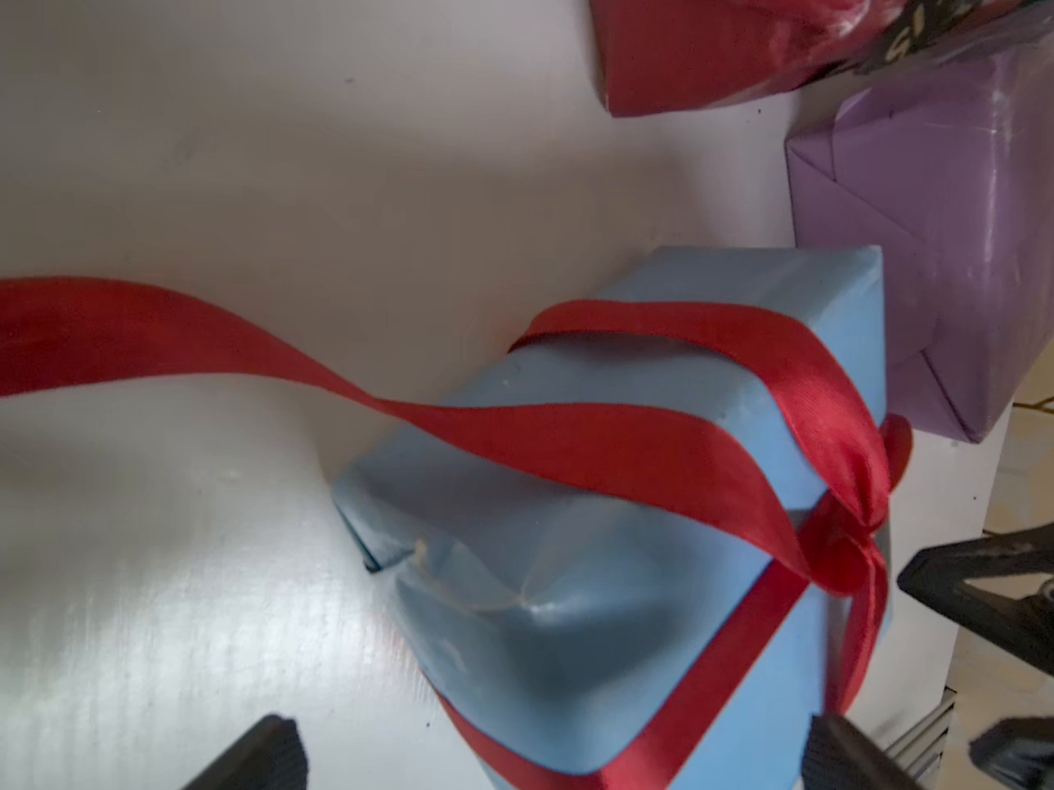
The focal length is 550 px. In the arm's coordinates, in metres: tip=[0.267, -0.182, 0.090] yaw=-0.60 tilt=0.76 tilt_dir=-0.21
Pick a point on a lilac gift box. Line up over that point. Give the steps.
Lilac gift box: pixel (961, 240)
Spot straight below the gripper: (522, 714)
Error right in the picture: about 0.198 m
Error up in the picture: about 0.093 m
Picture right, in the arm's axes = (cos(yaw), sin(yaw)) = (cos(-0.60), sin(-0.60)) = (0.825, -0.565)
Picture up, in the arm's axes = (-sin(yaw), cos(yaw)) = (0.565, 0.825)
Move = error right * picture right + error up * picture up = 0.198 * (0.825, -0.565) + 0.093 * (0.565, 0.825) = (0.216, -0.035) m
Target = tip + move = (0.267, -0.182) + (0.216, -0.035) = (0.483, -0.217) m
Length of the move = sqrt(0.216^2 + (-0.035)^2) = 0.219 m
Already lined up (within 0.02 m)? 0.219 >= 0.02, so no
